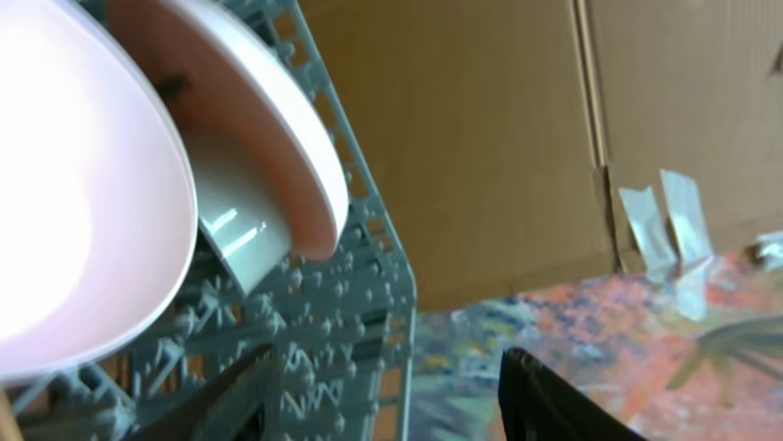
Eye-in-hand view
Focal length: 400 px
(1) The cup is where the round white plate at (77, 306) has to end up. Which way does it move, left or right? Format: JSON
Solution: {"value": "right"}
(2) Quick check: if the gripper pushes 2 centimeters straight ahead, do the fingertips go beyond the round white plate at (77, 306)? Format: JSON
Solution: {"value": false}
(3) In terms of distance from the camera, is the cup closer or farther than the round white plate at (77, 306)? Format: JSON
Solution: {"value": "farther"}
